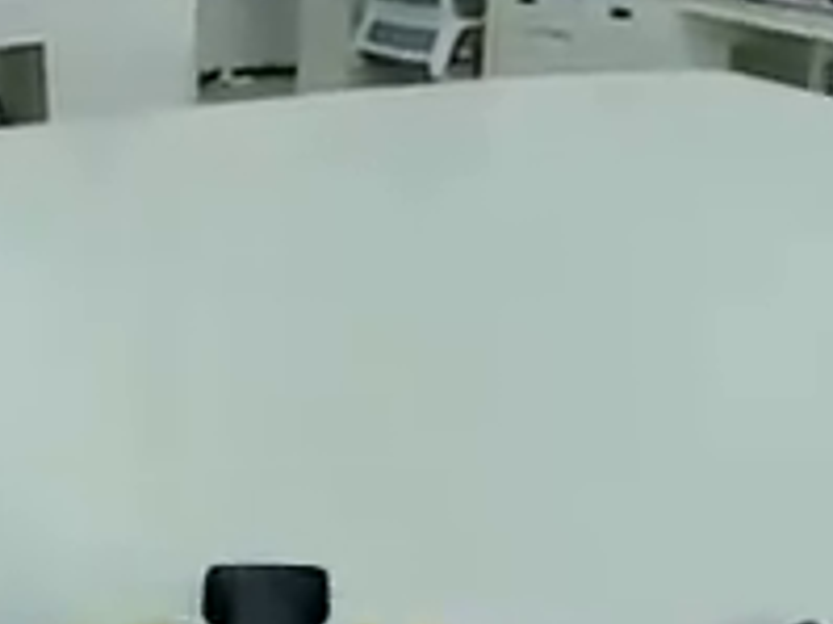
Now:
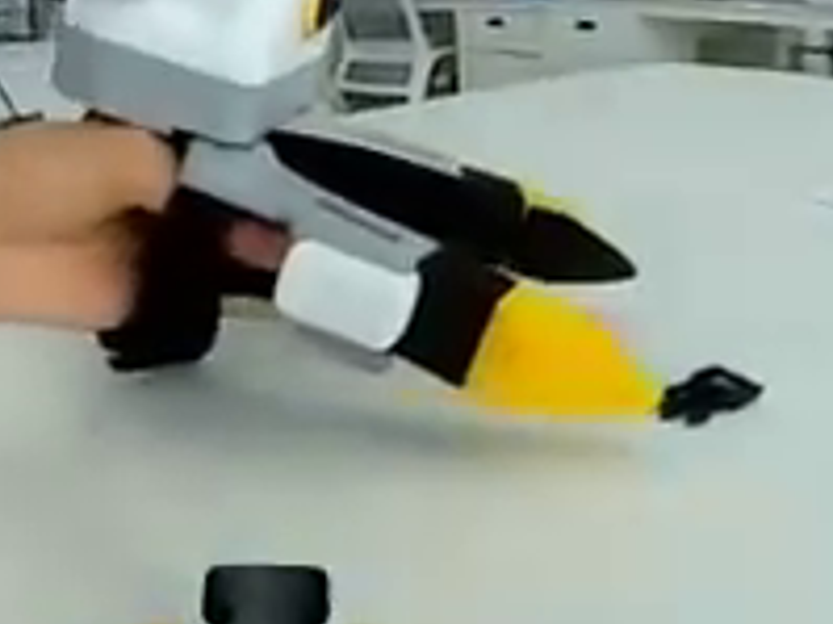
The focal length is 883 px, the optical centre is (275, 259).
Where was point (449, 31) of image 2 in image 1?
[479, 2]
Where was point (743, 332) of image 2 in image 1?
[822, 523]
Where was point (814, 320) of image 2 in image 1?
out of view
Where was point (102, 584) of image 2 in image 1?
out of view
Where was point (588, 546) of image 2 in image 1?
out of view
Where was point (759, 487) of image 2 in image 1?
out of view
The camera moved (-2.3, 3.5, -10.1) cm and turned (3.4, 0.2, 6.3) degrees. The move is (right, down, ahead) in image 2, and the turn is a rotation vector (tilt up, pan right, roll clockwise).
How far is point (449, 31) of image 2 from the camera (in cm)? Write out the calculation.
Match in image 1: (479, 2)
Lens distortion: too large to triangulate
Depth by eye ≈ 334.2 cm
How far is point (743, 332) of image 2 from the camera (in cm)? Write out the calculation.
Match in image 1: (822, 523)
Lens distortion: too large to triangulate
Depth by eye ≈ 27.9 cm
